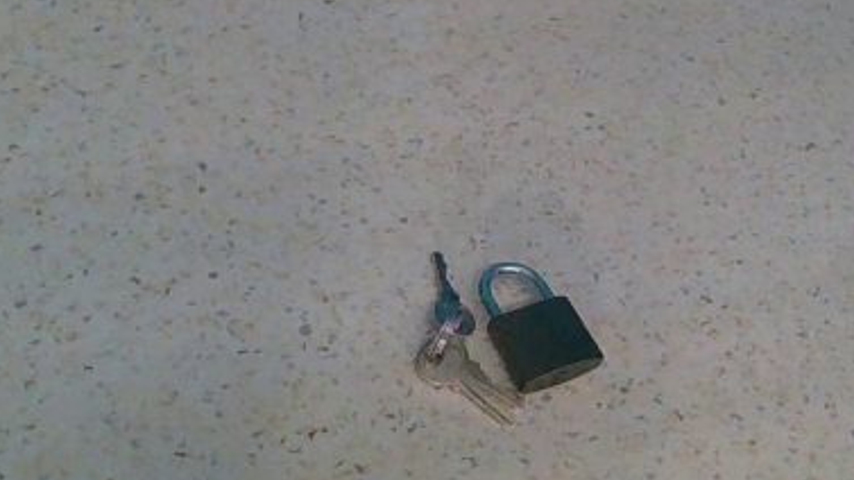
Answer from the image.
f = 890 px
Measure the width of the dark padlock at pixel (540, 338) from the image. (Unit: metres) 0.032 m
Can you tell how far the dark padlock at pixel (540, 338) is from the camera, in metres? 0.306 m
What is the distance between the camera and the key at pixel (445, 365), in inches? 11.9 in
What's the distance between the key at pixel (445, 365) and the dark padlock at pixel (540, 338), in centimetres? 3.4 cm
